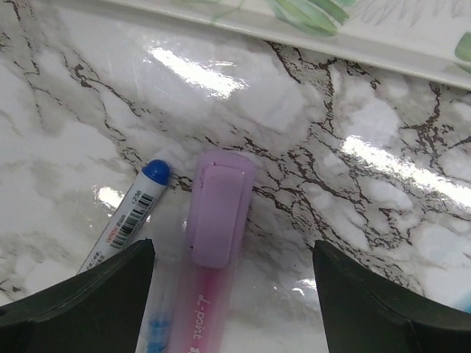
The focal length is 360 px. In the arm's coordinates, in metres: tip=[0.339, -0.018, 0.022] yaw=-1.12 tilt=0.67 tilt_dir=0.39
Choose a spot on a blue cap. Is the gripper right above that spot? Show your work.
Blue cap: at (157, 170)
Going straight down, the gripper lands at: (233, 249)
Gap right in the image ~ -0.029 m
Gap up in the image ~ 0.033 m
Image right, in the arm's axes = (cos(yaw), sin(yaw)) = (cos(-1.12), sin(-1.12)) = (0.436, -0.900)
Image up, in the arm's axes = (-sin(yaw), cos(yaw)) = (0.900, 0.436)
Move = gap right * image right + gap up * image up = -0.029 * (0.436, -0.900) + 0.033 * (0.900, 0.436) = (0.017, 0.040) m
Target = tip + move = (0.339, -0.018) + (0.017, 0.040) = (0.356, 0.022) m
Length of the move = sqrt(0.017**2 + 0.040**2) = 0.043 m
Lined up (within 0.02 m)? 0.043 >= 0.02, so no
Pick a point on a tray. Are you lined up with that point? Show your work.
Tray: at (462, 34)
Going straight down, the gripper lands at: (233, 249)
Gap right in the image ~ 0.088 m
Gap up in the image ~ 0.084 m
Image right, in the arm's axes = (cos(yaw), sin(yaw)) = (cos(-1.12), sin(-1.12)) = (0.436, -0.900)
Image up, in the arm's axes = (-sin(yaw), cos(yaw)) = (0.900, 0.436)
Move = gap right * image right + gap up * image up = 0.088 * (0.436, -0.900) + 0.084 * (0.900, 0.436) = (0.114, -0.043) m
Target = tip + move = (0.339, -0.018) + (0.114, -0.043) = (0.453, -0.061) m
Length of the move = sqrt(0.114**2 + (-0.043)**2) = 0.122 m
Lined up (within 0.02 m)? 0.122 >= 0.02, so no
